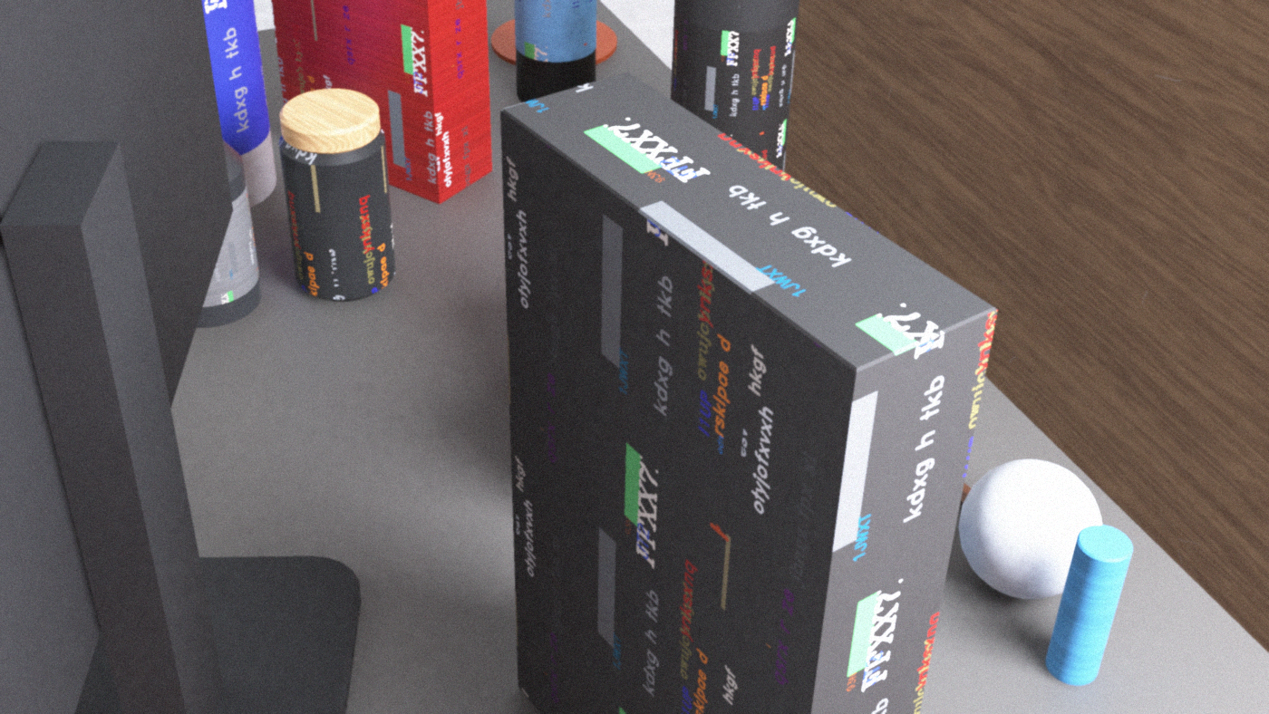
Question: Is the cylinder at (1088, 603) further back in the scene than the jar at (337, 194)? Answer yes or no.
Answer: No

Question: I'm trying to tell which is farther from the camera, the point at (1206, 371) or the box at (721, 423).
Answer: point at (1206, 371)

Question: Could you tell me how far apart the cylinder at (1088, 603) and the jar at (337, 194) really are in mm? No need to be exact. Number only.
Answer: 475

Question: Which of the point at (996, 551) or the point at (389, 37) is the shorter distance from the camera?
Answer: point at (996, 551)

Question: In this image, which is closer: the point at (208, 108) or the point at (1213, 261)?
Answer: point at (208, 108)

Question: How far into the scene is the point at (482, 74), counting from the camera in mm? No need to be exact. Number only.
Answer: 1039

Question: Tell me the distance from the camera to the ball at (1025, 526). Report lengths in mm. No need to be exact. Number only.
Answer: 722

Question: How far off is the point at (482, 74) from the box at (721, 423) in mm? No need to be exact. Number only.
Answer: 604

